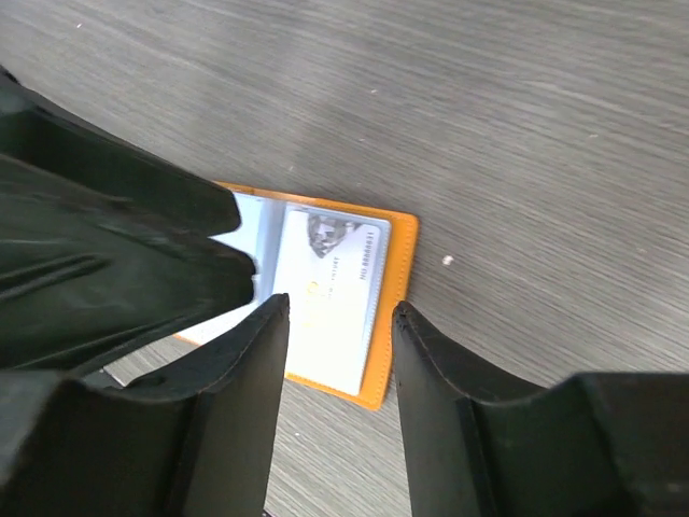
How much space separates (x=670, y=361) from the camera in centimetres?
17.5

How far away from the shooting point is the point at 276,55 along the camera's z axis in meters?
0.241

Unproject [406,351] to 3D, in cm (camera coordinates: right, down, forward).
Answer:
(1.7, 2.6, 11.9)

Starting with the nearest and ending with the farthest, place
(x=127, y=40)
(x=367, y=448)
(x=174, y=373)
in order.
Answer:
1. (x=174, y=373)
2. (x=367, y=448)
3. (x=127, y=40)

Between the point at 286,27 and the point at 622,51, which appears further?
the point at 286,27

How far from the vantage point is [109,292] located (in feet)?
0.314

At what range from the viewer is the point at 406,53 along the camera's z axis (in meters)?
0.212

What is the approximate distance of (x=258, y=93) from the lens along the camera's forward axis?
0.247 metres

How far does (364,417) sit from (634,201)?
6.55 inches

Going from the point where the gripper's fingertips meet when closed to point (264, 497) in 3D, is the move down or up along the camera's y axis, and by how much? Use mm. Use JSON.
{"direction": "down", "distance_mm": 48}

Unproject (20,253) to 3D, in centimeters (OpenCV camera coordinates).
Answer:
(-6.8, -0.1, 8.7)

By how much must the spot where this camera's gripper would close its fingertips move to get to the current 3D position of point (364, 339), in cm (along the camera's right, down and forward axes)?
(1.2, 2.4, 6.9)

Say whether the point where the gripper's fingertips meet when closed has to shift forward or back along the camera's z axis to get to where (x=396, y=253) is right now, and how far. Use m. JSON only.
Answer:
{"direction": "forward", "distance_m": 0.063}

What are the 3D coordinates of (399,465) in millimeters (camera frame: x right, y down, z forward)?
(29, 110, 223)

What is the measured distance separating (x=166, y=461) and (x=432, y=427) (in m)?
0.051

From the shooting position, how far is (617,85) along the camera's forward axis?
17.8 cm

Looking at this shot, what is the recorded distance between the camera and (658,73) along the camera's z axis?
17.2 centimetres

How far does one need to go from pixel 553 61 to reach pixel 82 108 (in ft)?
1.019

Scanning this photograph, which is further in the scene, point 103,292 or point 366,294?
point 366,294

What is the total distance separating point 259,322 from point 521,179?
141 mm

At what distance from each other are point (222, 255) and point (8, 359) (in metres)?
0.052

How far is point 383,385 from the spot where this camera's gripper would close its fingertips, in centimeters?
8.7

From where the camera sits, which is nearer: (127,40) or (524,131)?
(524,131)

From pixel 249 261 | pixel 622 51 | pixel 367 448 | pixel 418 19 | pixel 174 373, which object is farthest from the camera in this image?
pixel 367 448

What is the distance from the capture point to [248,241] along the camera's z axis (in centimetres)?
24.2

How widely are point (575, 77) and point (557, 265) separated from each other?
0.083 meters

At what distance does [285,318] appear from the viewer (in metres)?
0.150
